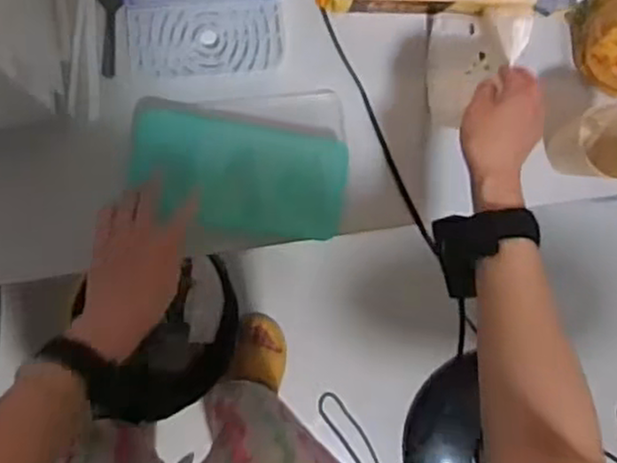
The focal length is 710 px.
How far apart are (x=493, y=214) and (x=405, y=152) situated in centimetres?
20.9

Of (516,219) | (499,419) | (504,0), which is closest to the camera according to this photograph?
(499,419)

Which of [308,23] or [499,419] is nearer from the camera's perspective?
[499,419]

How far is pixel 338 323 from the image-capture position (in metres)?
1.38

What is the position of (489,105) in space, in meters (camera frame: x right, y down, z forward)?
(0.152, -0.106, 0.589)

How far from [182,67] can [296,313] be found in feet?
2.52

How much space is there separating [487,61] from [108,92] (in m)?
0.38

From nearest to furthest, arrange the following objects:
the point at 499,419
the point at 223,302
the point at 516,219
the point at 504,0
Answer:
the point at 499,419
the point at 516,219
the point at 504,0
the point at 223,302

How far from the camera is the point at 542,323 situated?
0.51 meters

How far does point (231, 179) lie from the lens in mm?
683

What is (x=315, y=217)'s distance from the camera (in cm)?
69.7

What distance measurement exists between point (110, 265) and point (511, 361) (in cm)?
31.9

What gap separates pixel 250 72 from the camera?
69.5cm

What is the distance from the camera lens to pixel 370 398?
4.496 feet

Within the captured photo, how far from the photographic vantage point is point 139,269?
0.58 m

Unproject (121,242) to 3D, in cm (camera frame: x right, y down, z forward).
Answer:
(-15.5, 0.9, 58.5)

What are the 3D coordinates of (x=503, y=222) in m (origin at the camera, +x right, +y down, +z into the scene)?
(0.151, -0.008, 0.551)

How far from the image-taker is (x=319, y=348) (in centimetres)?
138.2

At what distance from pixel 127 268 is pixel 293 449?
0.28 metres

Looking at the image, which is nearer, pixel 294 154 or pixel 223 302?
pixel 294 154

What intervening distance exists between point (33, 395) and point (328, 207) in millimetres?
323

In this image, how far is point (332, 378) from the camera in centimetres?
138.0
